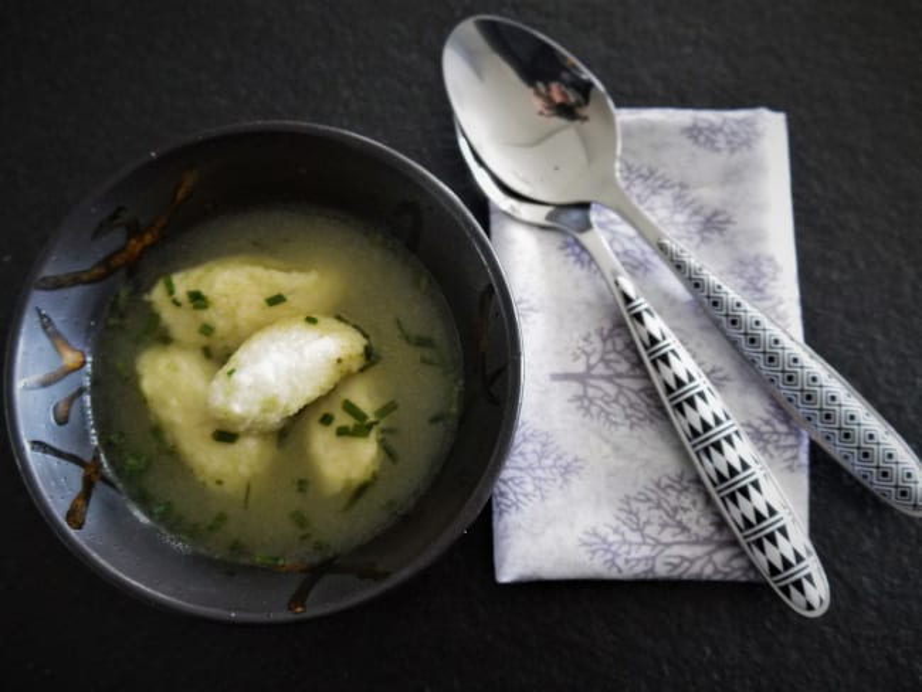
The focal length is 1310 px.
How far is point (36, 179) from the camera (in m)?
0.45
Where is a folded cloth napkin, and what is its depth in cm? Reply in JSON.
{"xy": [602, 386], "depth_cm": 43.1}
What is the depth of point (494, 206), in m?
0.44
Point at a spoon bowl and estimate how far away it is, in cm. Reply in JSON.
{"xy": [531, 111], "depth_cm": 44.3}
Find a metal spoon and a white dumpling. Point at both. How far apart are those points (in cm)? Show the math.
Metal spoon: at (692, 416), depth: about 41.4 cm
White dumpling: at (237, 299), depth: about 41.5 cm
Difference in the image plane: about 14.9 cm
Depth difference = 41.5 - 41.4 = 0.1 cm
Distance = sqrt(difference in the image plane^2 + depth difference^2) = sqrt(14.9^2 + 0.1^2) = 14.9 cm
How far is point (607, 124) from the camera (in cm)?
44.0
